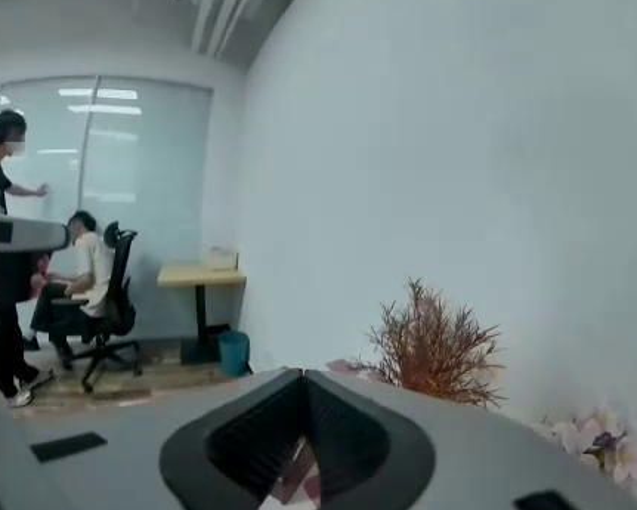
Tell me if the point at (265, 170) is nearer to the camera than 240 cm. Yes.
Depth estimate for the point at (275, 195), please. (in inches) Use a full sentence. The camera sees the point at (275, 195) at a depth of 42.5 in.
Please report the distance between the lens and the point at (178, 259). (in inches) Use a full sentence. The distance from the camera to the point at (178, 259) is 70.2 in.
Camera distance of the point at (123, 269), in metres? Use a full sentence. The depth of the point at (123, 269) is 1.197 m.
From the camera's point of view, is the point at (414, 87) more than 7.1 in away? Yes.
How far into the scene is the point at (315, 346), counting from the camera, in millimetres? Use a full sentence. Along the camera's viewing axis, the point at (315, 346) is 769 mm out.
